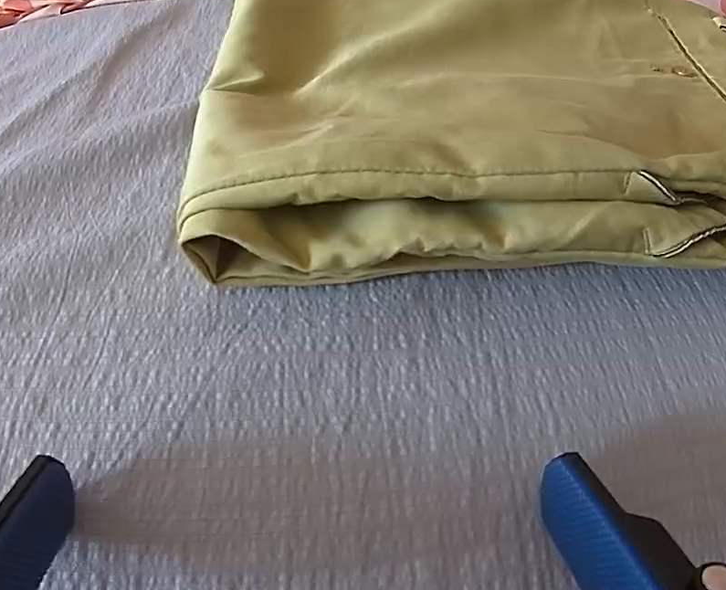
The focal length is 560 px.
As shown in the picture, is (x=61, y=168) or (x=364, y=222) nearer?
(x=364, y=222)

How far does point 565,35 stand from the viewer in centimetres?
23.7

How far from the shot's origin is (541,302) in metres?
0.148

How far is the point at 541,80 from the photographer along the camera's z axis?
0.191m

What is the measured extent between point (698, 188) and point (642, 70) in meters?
0.113

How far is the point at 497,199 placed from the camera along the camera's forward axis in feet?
0.443

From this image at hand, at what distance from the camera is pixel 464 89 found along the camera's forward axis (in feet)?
0.602

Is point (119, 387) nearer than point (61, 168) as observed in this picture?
Yes

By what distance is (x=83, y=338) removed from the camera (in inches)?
4.93

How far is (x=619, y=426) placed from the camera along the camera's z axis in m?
0.122

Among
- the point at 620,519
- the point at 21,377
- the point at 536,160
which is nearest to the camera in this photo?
the point at 620,519

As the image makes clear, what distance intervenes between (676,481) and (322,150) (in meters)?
0.118

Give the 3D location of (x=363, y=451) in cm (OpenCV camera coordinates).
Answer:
(0.0, 3.3, 11.4)

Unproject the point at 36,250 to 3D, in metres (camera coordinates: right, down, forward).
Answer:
(-0.096, -0.014, 0.145)

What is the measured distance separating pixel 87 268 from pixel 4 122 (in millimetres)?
114

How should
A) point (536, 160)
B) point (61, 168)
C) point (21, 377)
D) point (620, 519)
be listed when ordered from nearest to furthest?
point (620, 519)
point (21, 377)
point (536, 160)
point (61, 168)

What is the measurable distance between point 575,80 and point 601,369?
12.4 cm

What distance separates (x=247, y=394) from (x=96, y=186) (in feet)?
0.318

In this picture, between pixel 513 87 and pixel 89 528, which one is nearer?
pixel 89 528

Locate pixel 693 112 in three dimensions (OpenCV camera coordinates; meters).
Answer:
(0.141, -0.076, 0.198)

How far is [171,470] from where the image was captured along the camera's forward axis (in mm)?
107

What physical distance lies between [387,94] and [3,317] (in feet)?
0.456

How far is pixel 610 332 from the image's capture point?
0.465 ft
